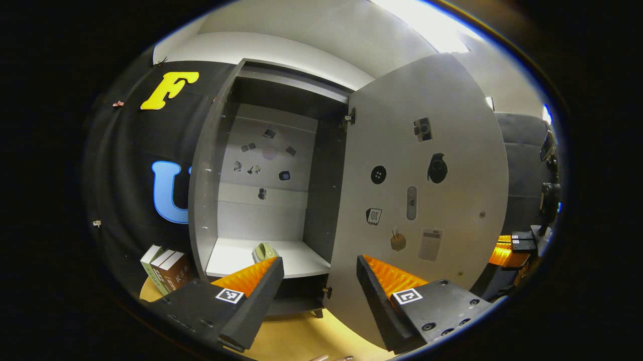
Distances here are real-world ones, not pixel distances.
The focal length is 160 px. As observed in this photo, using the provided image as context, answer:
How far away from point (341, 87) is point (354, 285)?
0.649m

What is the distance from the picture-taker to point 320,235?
0.514 meters

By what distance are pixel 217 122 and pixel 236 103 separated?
241 mm

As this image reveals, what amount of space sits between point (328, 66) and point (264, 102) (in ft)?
3.309

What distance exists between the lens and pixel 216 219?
1.638 feet

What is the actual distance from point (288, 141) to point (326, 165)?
21.9cm

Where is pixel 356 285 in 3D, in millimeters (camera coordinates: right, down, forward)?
(86, 270, 296)

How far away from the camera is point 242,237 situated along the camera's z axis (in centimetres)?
55.2

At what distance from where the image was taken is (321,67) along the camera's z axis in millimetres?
1029

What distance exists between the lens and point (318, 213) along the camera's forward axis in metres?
0.555

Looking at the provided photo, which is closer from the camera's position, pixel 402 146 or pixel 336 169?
pixel 402 146

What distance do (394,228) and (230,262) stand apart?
42.6 centimetres

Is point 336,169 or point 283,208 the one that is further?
point 283,208

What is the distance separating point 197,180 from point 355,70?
167.6 cm

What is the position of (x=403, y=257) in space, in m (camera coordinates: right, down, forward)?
(0.145, 0.148, 0.223)

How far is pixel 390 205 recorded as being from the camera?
10.88 inches

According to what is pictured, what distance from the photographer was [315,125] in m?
0.690

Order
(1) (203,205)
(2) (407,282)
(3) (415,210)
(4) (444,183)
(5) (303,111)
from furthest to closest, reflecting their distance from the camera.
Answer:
(5) (303,111) > (1) (203,205) > (3) (415,210) > (4) (444,183) > (2) (407,282)

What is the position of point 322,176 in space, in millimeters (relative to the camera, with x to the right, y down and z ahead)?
(10, -26, 561)

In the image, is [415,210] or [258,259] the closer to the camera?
[415,210]

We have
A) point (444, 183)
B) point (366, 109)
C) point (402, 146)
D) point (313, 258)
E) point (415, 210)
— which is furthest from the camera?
point (313, 258)

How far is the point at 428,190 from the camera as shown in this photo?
21.3 centimetres

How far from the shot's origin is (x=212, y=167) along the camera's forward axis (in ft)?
1.220
